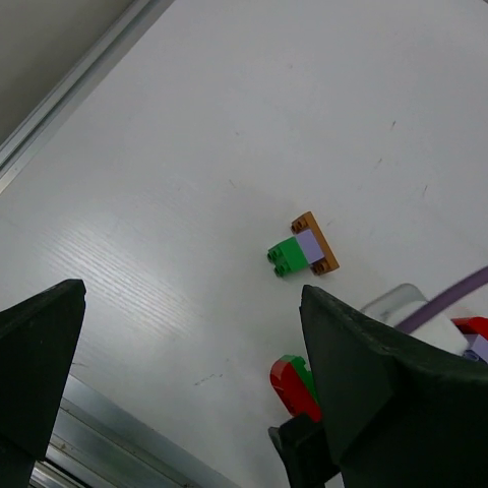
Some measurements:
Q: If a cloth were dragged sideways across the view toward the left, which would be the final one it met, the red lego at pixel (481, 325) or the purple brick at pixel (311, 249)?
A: the purple brick
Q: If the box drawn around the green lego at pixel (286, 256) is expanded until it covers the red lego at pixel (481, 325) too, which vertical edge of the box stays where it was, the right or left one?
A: left
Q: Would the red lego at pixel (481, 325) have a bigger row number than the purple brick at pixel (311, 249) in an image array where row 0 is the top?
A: yes
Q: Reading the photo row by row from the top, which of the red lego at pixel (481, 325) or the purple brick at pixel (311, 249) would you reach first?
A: the purple brick
